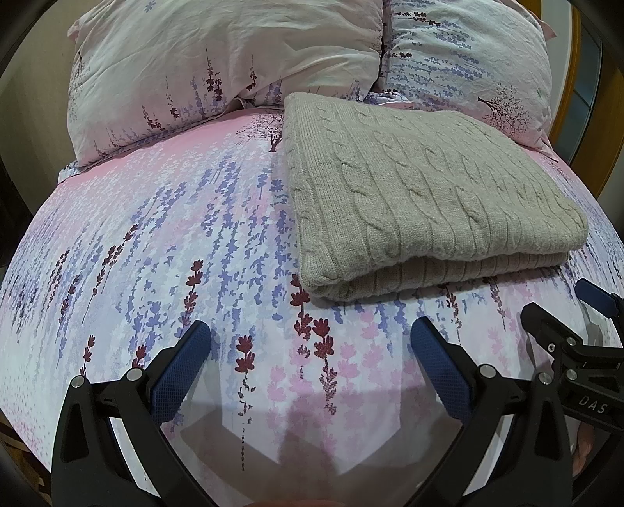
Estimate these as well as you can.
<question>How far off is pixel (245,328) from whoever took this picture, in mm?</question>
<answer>Roughly 113 millimeters.</answer>
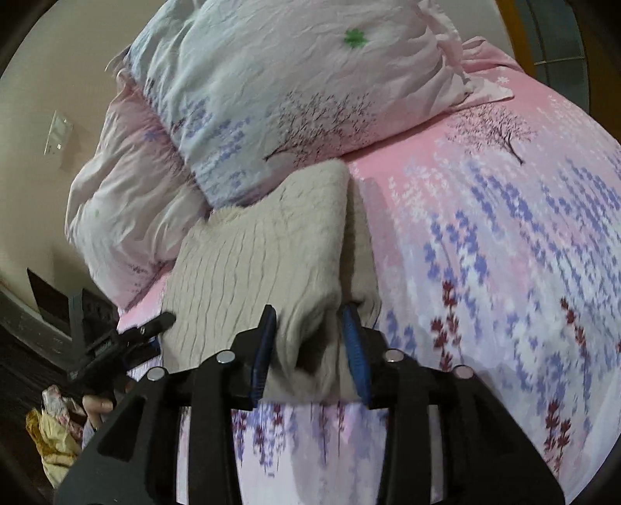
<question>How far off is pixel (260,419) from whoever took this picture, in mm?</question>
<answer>Roughly 161 millimeters.</answer>
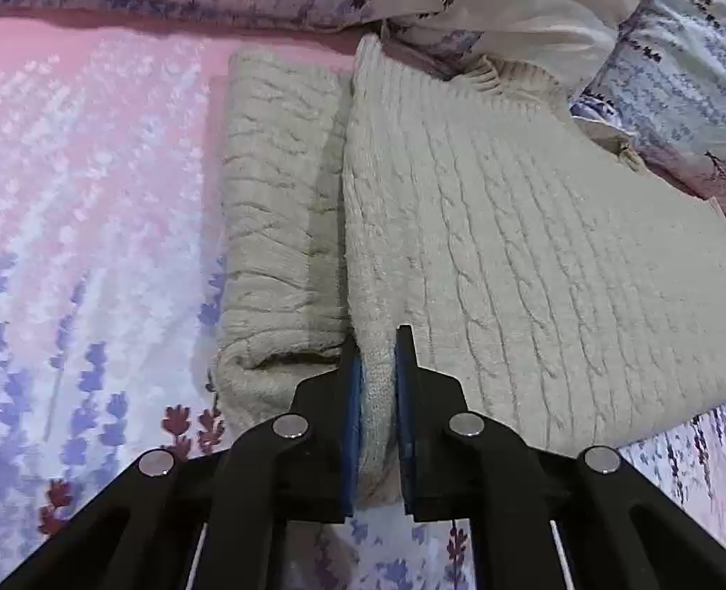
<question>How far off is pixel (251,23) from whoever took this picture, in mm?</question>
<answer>Roughly 216 millimeters.</answer>
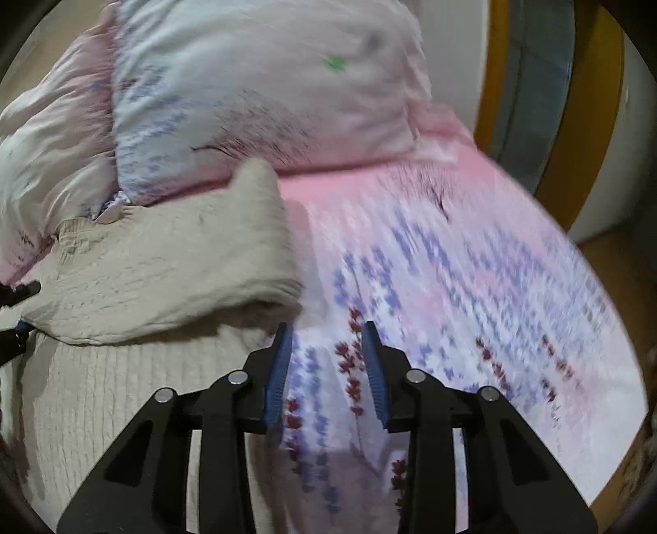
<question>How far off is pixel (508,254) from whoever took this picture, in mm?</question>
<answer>Roughly 178 millimeters.</answer>
